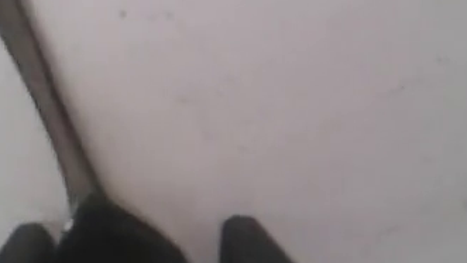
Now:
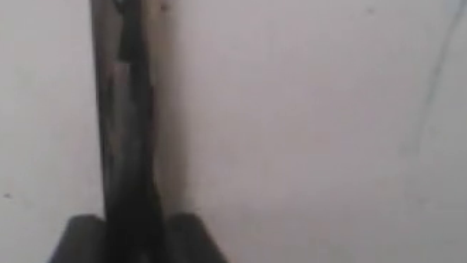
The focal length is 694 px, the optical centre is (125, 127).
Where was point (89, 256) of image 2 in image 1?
on the gripper
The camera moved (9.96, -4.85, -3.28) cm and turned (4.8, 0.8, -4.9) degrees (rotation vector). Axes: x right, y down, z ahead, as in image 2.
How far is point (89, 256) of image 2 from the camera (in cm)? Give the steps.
In image 1: it moves with the camera, so can't triangulate
Depth by eye: about 11.1 cm
